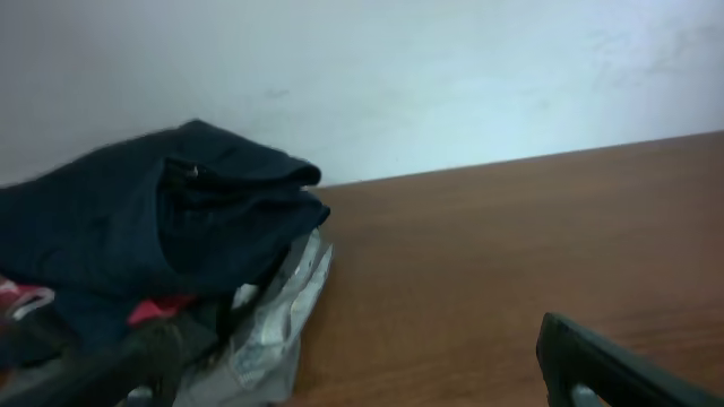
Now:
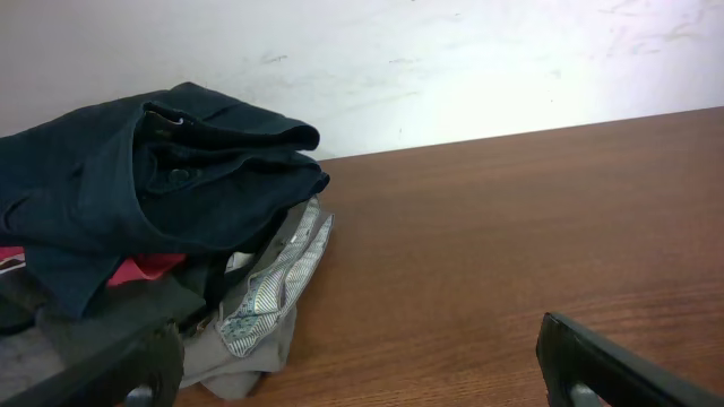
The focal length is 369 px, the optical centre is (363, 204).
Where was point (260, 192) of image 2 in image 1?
[266, 231]
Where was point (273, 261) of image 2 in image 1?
[278, 293]
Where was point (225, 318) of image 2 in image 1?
[235, 351]
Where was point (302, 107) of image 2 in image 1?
[302, 138]
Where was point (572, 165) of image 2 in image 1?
[560, 193]
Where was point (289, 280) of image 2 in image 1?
[293, 311]
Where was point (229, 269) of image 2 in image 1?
[237, 302]
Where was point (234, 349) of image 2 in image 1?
[244, 381]
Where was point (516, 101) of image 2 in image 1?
[506, 130]
